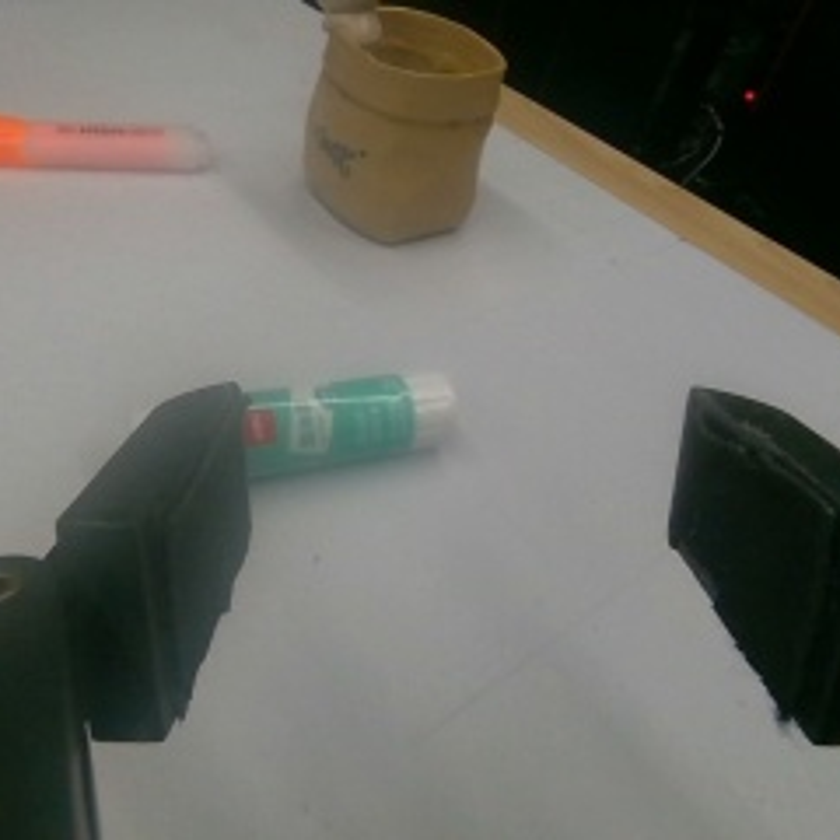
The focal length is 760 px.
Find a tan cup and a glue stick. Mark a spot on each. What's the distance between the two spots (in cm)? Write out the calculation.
Tan cup: at (407, 131), depth: about 30.7 cm
Glue stick: at (351, 421), depth: about 22.4 cm
Gap in the image plane: about 11.8 cm
Depth gap = 30.7 - 22.4 = 8.3 cm
Total distance = sqrt(gap in the image plane^2 + depth gap^2) = sqrt(11.8^2 + 8.3^2) = 14.4 cm
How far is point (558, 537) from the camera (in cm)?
23.3
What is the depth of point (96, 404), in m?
0.240
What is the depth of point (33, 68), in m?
0.409
